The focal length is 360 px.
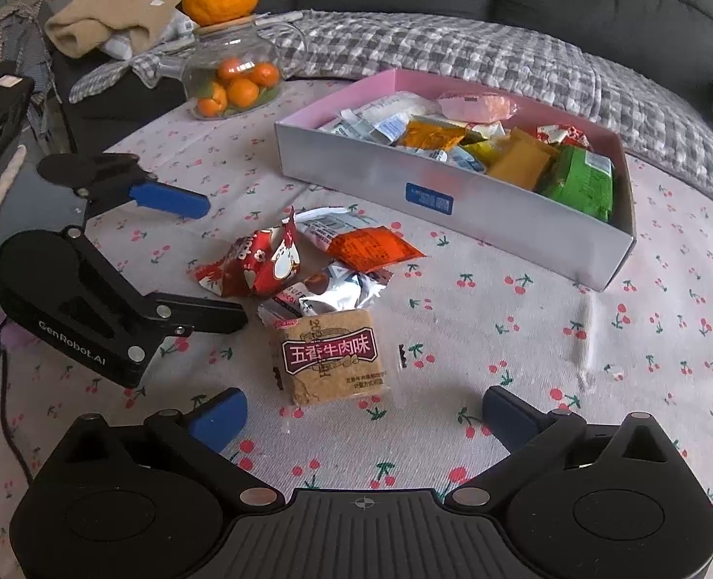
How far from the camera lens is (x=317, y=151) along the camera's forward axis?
23.8 centimetres

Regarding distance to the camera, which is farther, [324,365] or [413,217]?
[413,217]

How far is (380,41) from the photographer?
38.8cm

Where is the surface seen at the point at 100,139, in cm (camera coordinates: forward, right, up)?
(84.5, -79.1, 47.2)

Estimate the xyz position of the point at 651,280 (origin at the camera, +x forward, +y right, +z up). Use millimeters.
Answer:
(190, 203, 9)

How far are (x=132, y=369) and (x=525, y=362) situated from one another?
169mm

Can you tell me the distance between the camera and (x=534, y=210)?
0.586 feet

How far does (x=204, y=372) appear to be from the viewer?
0.160 meters

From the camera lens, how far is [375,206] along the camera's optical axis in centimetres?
24.0

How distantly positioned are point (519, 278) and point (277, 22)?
814 millimetres

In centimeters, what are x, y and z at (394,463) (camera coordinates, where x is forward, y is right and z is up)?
(12.9, 1.5, -6.7)

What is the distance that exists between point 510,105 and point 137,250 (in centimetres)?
33.8

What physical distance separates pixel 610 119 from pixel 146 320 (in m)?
0.445

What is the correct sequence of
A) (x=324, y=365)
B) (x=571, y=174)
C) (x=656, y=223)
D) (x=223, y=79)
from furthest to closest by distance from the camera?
(x=223, y=79), (x=656, y=223), (x=571, y=174), (x=324, y=365)

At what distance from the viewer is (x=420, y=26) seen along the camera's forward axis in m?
0.405

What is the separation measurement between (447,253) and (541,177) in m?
0.094

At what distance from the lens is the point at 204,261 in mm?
217

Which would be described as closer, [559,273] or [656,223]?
[559,273]

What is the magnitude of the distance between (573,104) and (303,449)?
404 mm

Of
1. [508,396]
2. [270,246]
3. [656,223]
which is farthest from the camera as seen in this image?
[656,223]

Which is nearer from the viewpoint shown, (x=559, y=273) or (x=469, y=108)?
(x=559, y=273)

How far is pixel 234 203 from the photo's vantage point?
0.843ft

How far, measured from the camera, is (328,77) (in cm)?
41.3
